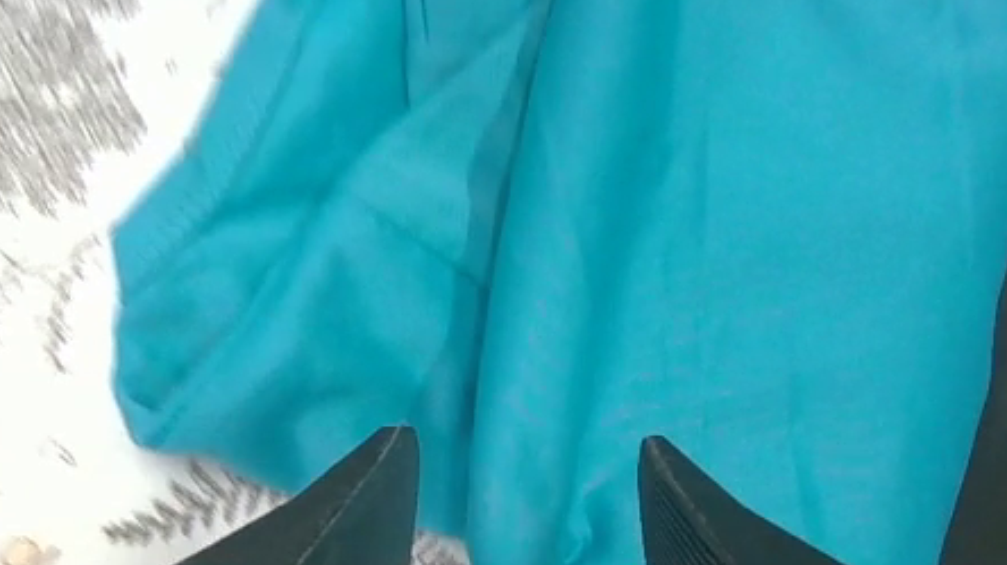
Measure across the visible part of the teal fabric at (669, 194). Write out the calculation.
Real size ≈ 21.3 cm
Opposite edges: (214, 101), (1005, 263)
Apparent size = √((1005 - 214)² + (263 - 101)²) = 807 px
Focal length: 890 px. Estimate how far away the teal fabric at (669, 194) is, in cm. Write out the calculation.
Depth = focal length · real size / apparent size = 890 · 21.3 / 807 = 23.5 cm
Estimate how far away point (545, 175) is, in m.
0.216
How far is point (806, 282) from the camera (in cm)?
23.3
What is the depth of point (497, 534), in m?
0.195
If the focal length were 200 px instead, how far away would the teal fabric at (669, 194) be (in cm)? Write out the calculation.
Depth = focal length · real size / apparent size = 200 · 21.3 / 807 = 5.3 cm
